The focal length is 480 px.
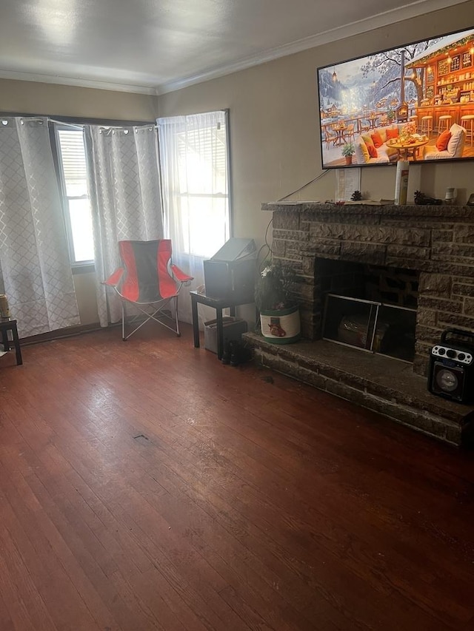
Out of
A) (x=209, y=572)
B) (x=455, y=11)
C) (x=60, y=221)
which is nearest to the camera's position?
(x=209, y=572)

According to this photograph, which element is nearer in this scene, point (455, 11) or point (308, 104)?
point (455, 11)

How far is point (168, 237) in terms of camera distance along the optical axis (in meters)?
5.30

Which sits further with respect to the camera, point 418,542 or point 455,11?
point 455,11

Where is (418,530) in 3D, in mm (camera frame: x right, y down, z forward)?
(782, 927, 2070)

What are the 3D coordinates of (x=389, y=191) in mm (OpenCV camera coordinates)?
(1018, -823, 3205)

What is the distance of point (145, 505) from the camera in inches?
89.7

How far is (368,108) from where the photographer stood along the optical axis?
3125 millimetres

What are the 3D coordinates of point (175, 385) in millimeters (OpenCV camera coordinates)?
(-467, 526, 3637)

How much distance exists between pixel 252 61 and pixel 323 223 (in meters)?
1.53

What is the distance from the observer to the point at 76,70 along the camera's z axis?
4.21 metres

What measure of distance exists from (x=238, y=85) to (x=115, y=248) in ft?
6.58

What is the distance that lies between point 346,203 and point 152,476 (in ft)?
7.10

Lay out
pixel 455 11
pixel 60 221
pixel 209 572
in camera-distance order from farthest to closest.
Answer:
1. pixel 60 221
2. pixel 455 11
3. pixel 209 572

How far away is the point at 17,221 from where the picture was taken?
434 centimetres

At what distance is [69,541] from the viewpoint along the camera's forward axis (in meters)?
2.06

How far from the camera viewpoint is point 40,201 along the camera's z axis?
14.6ft

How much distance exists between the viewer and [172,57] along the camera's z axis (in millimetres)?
3844

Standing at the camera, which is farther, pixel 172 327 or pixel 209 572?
pixel 172 327

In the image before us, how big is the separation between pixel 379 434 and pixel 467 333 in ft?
2.56

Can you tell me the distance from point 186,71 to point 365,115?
1969 mm

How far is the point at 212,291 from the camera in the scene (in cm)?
418

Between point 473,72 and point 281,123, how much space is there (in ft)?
5.24
